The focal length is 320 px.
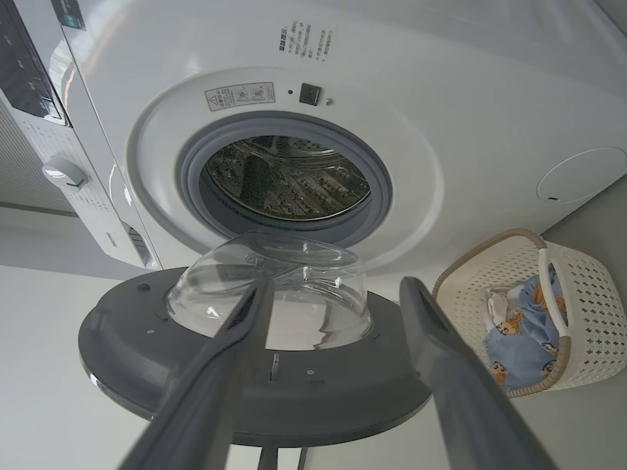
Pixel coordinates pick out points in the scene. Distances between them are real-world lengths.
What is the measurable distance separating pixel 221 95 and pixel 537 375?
56.7 centimetres

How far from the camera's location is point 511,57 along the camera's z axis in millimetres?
295

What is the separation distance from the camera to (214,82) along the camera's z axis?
342 millimetres

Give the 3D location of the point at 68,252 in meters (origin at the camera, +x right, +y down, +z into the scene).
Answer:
(-1.044, 0.074, 1.399)

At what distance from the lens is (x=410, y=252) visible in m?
0.590

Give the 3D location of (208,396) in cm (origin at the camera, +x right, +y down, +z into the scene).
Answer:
(-2.0, 3.1, 6.3)

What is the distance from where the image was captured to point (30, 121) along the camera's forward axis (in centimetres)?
39.2

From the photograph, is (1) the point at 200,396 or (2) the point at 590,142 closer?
(1) the point at 200,396

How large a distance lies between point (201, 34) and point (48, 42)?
15.3 cm

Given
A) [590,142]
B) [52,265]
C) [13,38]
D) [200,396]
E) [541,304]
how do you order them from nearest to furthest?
1. [200,396]
2. [13,38]
3. [590,142]
4. [541,304]
5. [52,265]

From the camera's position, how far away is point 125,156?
16.71 inches

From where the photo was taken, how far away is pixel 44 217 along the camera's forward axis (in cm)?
146.7

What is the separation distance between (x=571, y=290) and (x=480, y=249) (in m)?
0.162

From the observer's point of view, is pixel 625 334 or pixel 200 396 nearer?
pixel 200 396

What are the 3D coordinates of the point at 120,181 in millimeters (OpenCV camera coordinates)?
(-277, -77, 472)

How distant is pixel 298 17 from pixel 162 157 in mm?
267

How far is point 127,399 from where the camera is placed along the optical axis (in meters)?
0.260

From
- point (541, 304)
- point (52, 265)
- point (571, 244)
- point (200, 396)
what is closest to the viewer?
point (200, 396)

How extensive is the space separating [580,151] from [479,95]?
16.4 cm

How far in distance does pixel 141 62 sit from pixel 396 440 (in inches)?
40.32

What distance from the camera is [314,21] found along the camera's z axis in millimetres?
270

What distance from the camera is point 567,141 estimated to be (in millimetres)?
355

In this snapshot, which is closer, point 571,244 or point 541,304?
point 541,304
